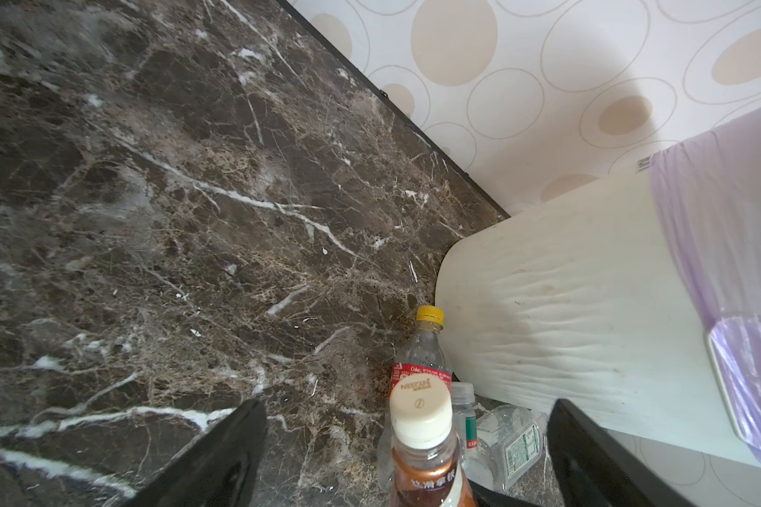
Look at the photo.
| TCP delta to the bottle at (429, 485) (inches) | 0.5 right, 2.9 down, 0.7 forward |
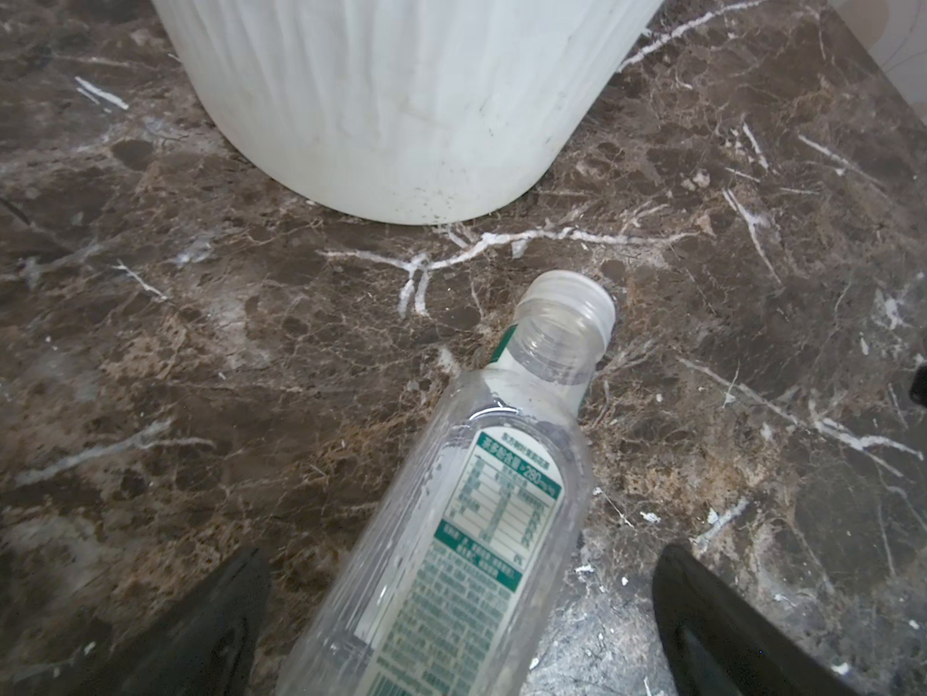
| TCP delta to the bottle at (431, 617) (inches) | 0.3 left, 0.6 down, 0.0 back |
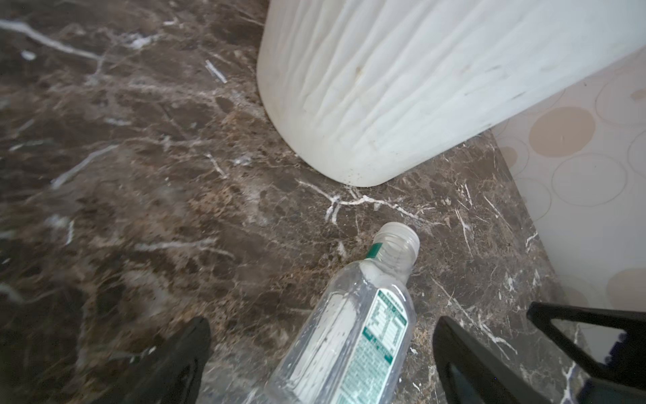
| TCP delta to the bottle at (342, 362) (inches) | 0.5 right, 1.7 down, 0.5 forward |
